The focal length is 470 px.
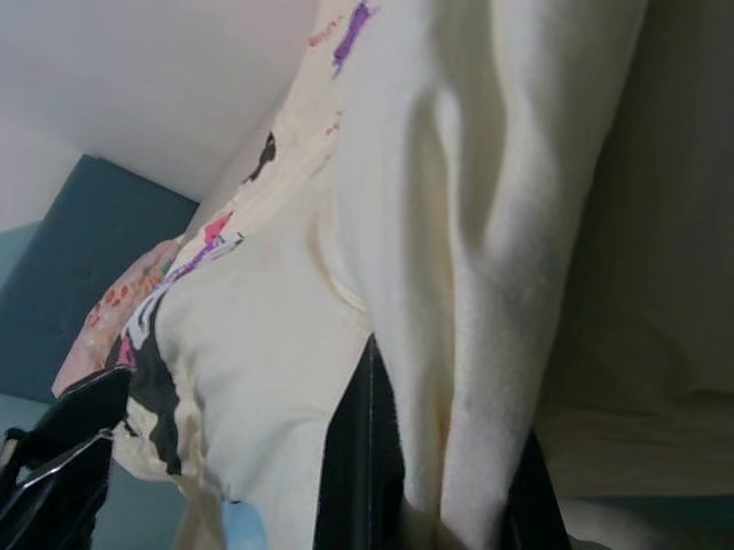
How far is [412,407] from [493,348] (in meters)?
0.015

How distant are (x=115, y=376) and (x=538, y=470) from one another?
195 millimetres

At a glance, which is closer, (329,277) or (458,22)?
(458,22)

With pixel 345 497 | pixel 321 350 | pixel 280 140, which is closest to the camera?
pixel 345 497

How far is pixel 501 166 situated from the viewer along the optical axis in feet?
0.227

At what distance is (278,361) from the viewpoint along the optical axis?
0.464 feet

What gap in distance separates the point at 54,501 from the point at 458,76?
216 mm

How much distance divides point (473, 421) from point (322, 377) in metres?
0.062

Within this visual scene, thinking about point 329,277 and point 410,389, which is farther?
point 329,277

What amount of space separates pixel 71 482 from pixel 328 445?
178mm

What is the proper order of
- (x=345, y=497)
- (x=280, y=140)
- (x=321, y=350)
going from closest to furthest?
1. (x=345, y=497)
2. (x=321, y=350)
3. (x=280, y=140)

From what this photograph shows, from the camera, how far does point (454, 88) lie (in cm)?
7.2

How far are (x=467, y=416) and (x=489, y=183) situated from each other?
33mm

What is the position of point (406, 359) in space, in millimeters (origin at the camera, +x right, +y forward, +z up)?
(6, 68, -13)

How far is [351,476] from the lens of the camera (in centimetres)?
6.5

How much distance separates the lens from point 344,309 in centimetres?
12.0

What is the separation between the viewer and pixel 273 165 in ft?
1.891

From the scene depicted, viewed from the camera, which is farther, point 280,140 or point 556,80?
point 280,140

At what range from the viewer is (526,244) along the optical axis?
6.4 cm

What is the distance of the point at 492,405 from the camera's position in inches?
2.50

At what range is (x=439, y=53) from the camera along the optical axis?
0.248 ft

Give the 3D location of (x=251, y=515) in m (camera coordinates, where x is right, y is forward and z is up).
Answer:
(-0.036, 0.144, -0.076)

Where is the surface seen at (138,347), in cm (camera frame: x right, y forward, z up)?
(-15.8, 31.9, -5.3)
